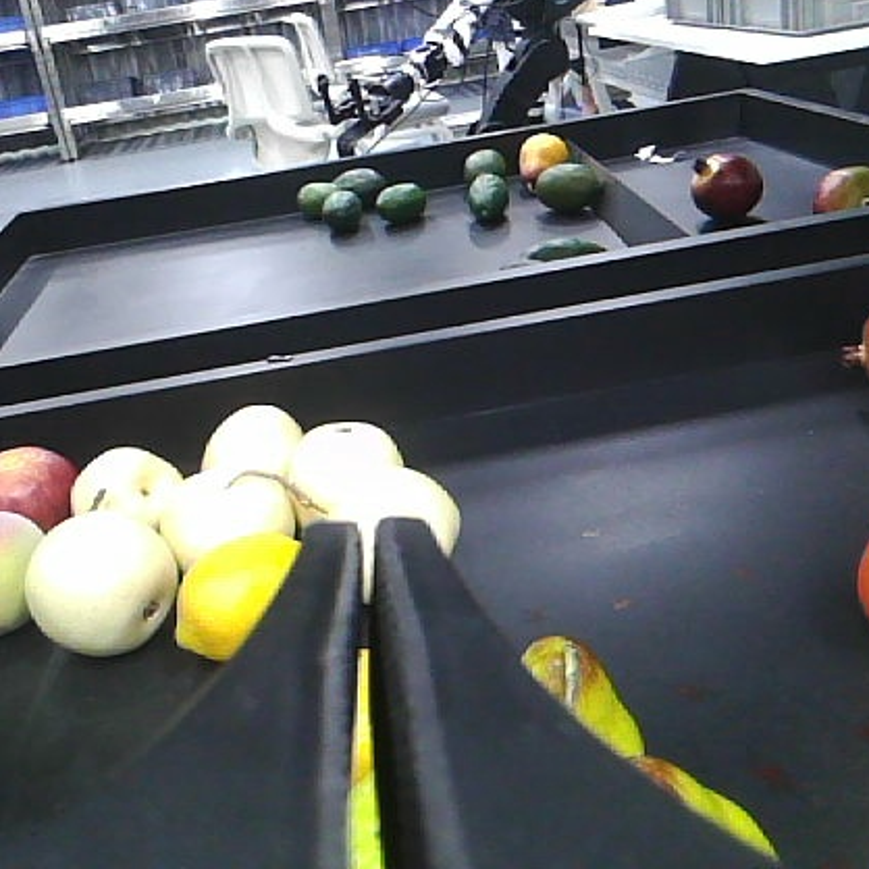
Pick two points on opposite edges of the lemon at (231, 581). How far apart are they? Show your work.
True size ≈ 7.5 cm
Opposite edges: (189, 649), (262, 533)
Size in the image = √((262 − 189)² + (649 − 533)²) = 137 px
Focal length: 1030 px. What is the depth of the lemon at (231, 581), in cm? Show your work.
Depth = focal length × true size ÷ size in the image = 1030 × 7.5 ÷ 137 = 56.4 cm
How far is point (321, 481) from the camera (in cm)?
66.5
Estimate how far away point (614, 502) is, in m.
0.693
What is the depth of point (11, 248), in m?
1.507
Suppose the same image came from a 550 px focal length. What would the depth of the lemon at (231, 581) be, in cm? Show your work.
Depth = focal length × true size ÷ size in the image = 550 × 7.5 ÷ 137 = 30.1 cm
